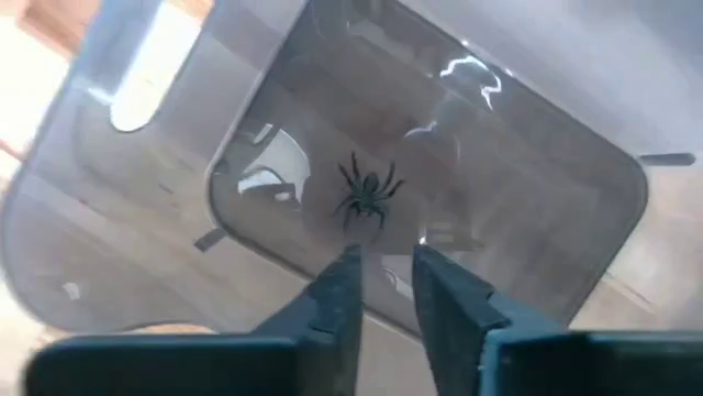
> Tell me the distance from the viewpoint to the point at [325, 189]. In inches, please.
6.1 in
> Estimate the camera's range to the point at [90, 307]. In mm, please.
157 mm
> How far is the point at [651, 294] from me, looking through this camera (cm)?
16.8 cm
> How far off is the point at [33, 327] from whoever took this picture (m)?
0.157 m
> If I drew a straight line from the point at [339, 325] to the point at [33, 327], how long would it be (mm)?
174 mm
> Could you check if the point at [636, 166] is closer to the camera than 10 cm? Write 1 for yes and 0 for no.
0
